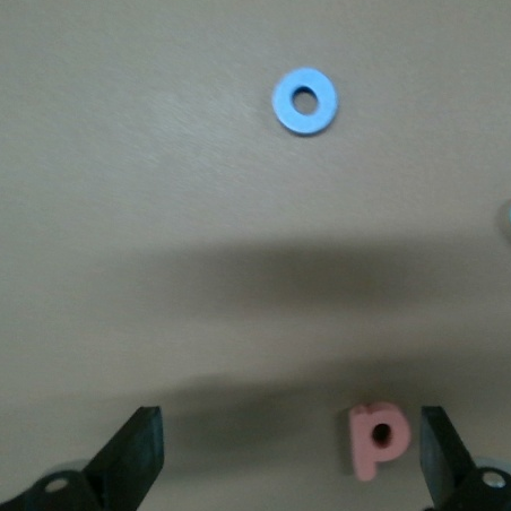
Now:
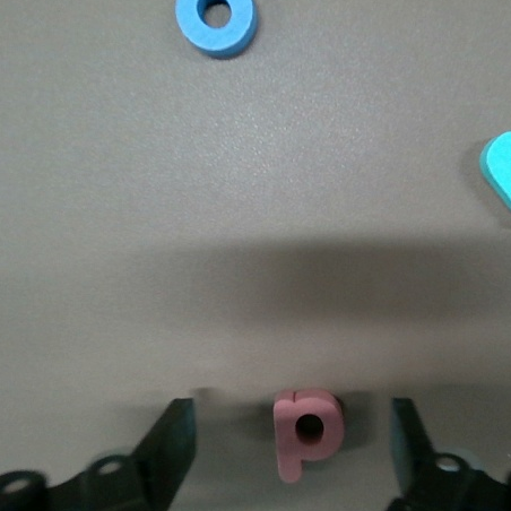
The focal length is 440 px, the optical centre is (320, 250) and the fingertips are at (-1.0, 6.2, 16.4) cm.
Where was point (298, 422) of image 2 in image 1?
[372, 431]
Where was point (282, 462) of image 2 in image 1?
[359, 464]
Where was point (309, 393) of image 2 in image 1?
[381, 407]
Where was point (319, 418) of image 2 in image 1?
[389, 427]
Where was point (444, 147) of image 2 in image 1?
[483, 204]
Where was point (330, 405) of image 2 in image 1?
[398, 415]
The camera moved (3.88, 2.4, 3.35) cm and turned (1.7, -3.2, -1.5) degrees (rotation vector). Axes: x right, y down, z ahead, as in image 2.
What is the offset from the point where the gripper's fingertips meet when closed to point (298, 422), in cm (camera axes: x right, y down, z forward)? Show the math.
Match in image 1: (372, 431)
Lens distortion: small
Without the rotation = (372, 431) rotated by (-1.7, 3.2, 1.5) degrees = (393, 450)
Shift in x = 393 - 298 = 95 px
Pixels from centre = 393 - 320 = 73 px
Depth = (focal length * move right - pixels from centre * move ahead) / shift = (440 * 3.88 - 73 * 3.35) / 95 = (1707.2 - 244.55) / 95 = 1462.65 / 95 = 15.4 cm
Right of the camera = (x - centre x) * depth / focal length = (298 - 320) * 15.4 / 440 = -0.8 cm
Down from the camera = (y - centre y) * depth / focal length = (422 - 250) * 15.4 / 440 = 6.0 cm
From the fingertips = (right, down, depth) - fingertips = (-0.8, 6.0, 15.4) - (-1.0, 6.2, 16.4) = (0.2, -0.2, -1.0) cm
Between the fingers? yes
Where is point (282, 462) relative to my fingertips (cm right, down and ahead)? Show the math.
Match in image 1: (359, 464)
Lens distortion: small
Without the rotation = (359, 464) rotated by (-1.7, 3.2, 1.5) degrees = (379, 483)
Shift in x = 379 - 282 = 97 px
Pixels from centre = 379 - 320 = 59 px
Depth = (focal length * move right - pixels from centre * move ahead) / shift = (440 * 3.88 - 59 * 3.35) / 97 = (1707.2 - 197.65) / 97 = 1509.55 / 97 = 15.6 cm
Right of the camera = (x - centre x) * depth / focal length = (282 - 320) * 15.6 / 440 = -1.3 cm
Down from the camera = (y - centre y) * depth / focal length = (462 - 250) * 15.6 / 440 = 7.5 cm
From the fingertips = (right, down, depth) - fingertips = (-1.3, 7.5, 15.6) - (-1.0, 6.2, 16.4) = (-0.3, 1.3, -0.8) cm
Between the fingers? maybe
